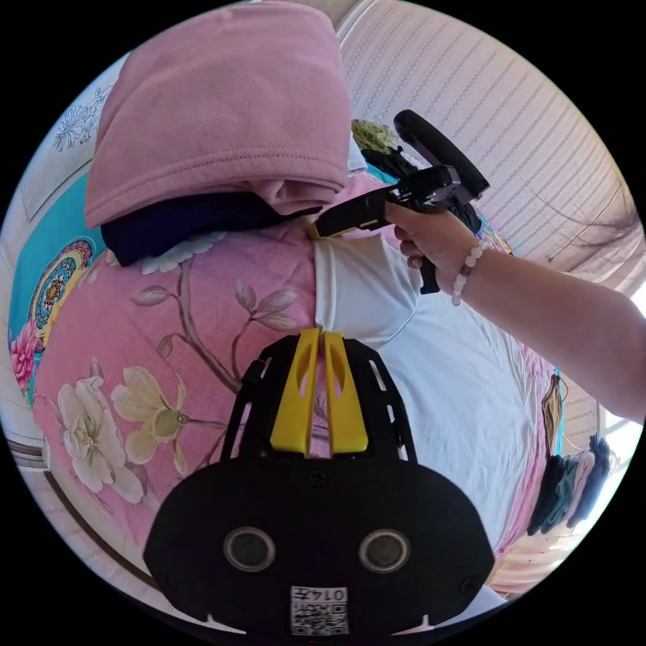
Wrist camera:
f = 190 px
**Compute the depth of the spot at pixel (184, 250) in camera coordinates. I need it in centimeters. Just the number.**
18.5

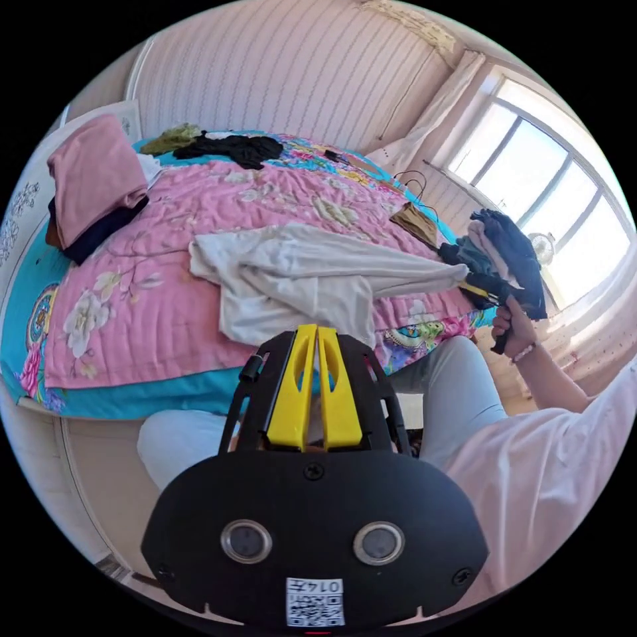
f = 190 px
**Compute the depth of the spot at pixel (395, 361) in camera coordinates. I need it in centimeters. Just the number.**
46.8

